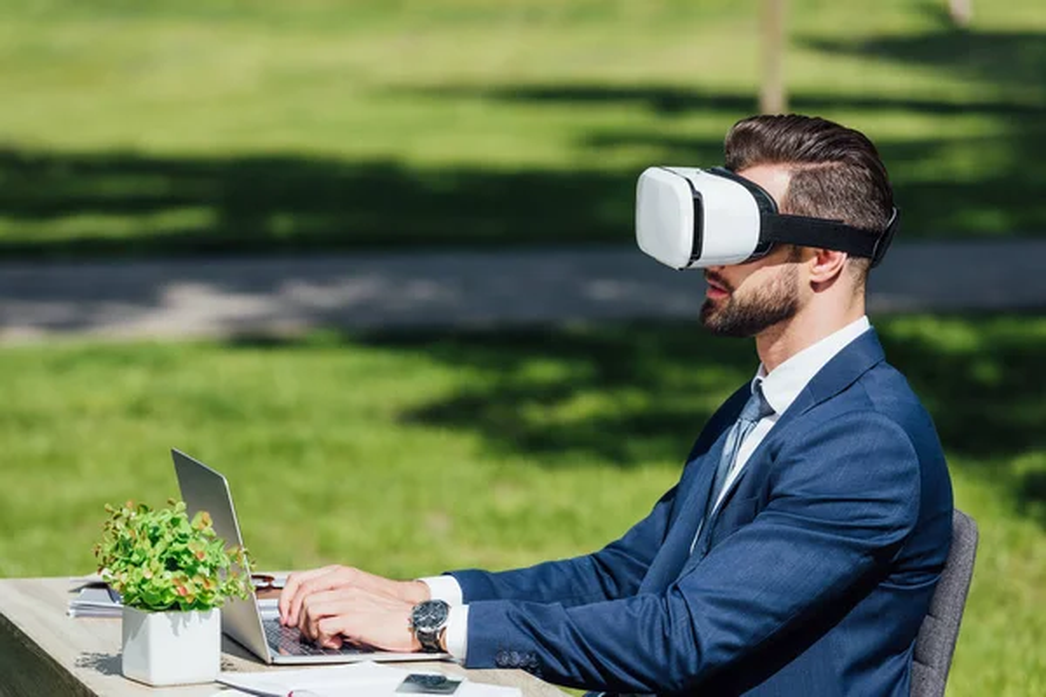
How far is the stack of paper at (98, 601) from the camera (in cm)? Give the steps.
Edge pixels: (68, 606), (122, 606)
True size ≈ 10.0 cm
Size in pixels = 122 − 68 = 54 px
Focal length ≈ 2130 px
Depth = focal length × true size ÷ size in pixels = 2130 × 10.0 ÷ 54 = 394.4 cm
